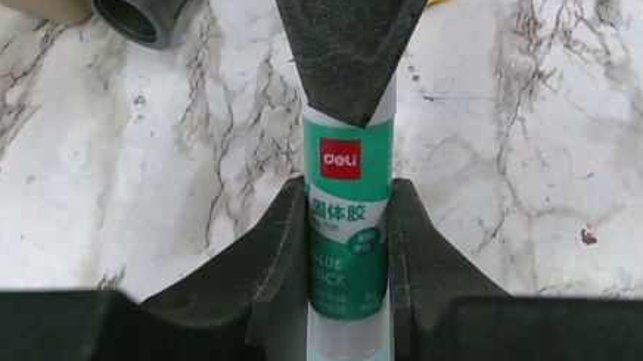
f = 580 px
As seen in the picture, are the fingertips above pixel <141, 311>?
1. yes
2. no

1. yes

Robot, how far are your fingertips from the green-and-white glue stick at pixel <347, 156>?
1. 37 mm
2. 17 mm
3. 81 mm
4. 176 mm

1. 37 mm

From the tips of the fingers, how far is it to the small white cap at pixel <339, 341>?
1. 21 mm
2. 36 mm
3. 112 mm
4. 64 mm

2. 36 mm

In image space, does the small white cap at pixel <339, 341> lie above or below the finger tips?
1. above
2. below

2. below

